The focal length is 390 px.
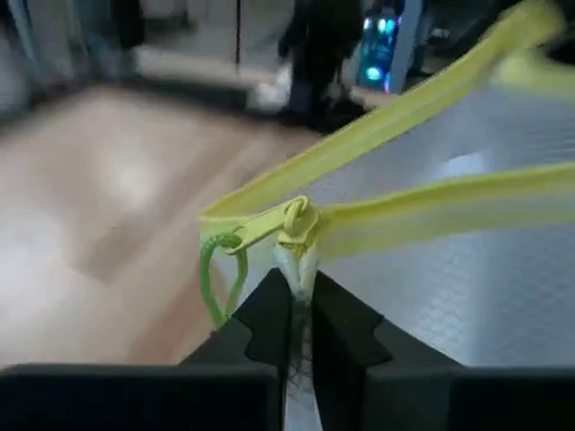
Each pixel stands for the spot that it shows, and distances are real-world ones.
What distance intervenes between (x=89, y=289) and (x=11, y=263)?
7.7cm

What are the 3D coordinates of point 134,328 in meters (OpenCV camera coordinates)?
(-0.111, 0.082, 0.272)

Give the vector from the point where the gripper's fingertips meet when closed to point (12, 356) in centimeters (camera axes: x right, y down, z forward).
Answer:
(-18.7, 7.5, 13.5)

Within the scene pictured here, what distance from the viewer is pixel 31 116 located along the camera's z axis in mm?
507

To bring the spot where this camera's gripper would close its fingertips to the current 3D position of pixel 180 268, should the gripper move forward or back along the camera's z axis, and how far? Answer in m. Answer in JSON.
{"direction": "forward", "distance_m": 0.212}

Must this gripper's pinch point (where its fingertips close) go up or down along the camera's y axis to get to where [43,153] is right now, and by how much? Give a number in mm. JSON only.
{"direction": "up", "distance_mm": 93}

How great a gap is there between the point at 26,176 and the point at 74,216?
0.320 feet

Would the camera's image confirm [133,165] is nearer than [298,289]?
No

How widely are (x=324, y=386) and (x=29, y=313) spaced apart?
0.28 metres

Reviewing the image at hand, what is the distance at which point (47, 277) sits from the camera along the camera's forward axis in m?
0.30

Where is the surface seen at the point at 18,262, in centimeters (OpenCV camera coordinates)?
(-22.6, 4.0, 30.7)

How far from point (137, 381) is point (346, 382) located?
1.72 inches

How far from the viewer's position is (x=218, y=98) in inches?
22.71

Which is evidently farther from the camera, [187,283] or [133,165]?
[133,165]

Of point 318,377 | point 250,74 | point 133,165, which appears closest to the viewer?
point 318,377

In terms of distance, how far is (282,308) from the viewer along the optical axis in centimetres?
7.8

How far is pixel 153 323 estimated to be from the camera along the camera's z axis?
0.909 ft

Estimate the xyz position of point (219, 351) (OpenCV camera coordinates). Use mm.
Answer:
(-11, 21, 60)

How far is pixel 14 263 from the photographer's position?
30.6 cm

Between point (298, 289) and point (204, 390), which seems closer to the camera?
point (204, 390)

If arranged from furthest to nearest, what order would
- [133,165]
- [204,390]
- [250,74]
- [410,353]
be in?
[250,74] > [133,165] > [410,353] > [204,390]

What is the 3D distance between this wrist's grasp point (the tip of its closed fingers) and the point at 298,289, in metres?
0.02

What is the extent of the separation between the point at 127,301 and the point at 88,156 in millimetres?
234

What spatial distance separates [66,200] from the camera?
376 millimetres

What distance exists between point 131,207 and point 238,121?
227 millimetres

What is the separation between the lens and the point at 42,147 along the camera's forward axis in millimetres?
448

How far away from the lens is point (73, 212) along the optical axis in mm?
362
